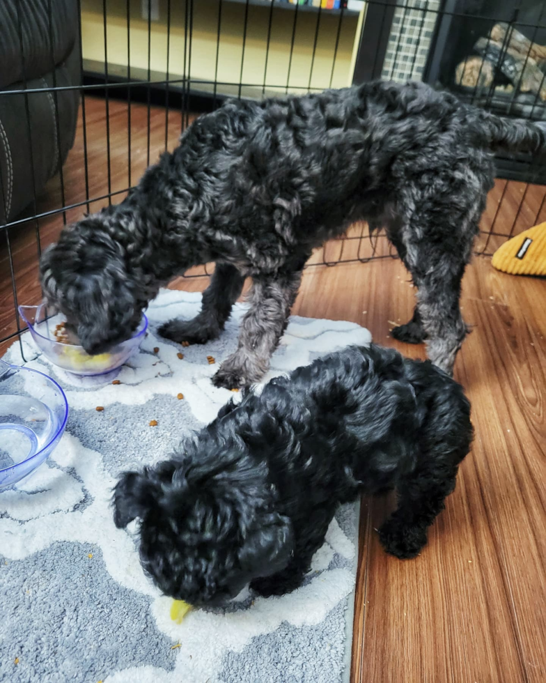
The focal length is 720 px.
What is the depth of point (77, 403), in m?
0.762
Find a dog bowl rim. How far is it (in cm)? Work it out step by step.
Location: (74, 345)
Endpoints: (21, 317), (141, 335)
Size in pixels = sqrt((141 - 21)^2 + (335 - 317)^2) = 121 px
True size ≈ 13.5 cm
Distance = focal length * true size / size in pixels = 720 * 13.5 / 121 = 80.3 cm
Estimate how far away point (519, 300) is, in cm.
109.0
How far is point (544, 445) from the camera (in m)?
0.792
